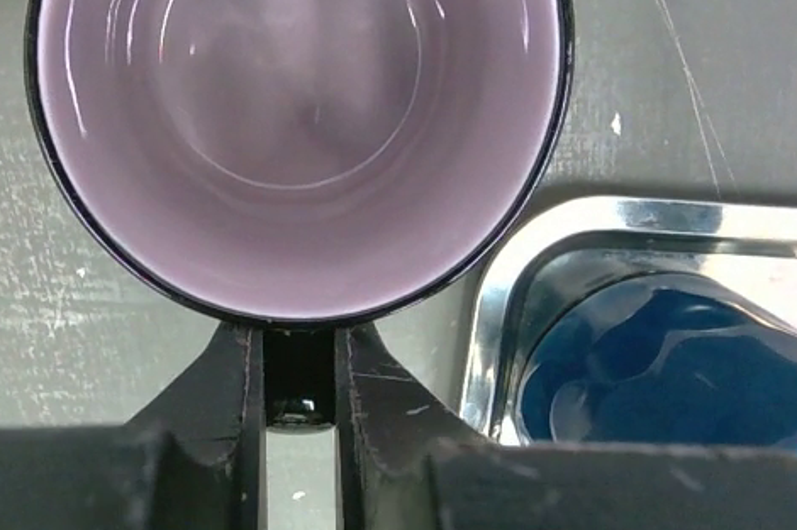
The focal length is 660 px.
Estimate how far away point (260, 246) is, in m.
0.130
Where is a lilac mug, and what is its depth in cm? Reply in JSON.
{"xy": [299, 27], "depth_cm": 14.6}
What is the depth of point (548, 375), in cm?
19.5
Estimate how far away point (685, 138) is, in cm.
20.0
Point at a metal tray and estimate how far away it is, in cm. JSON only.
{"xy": [770, 253], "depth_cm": 20.9}
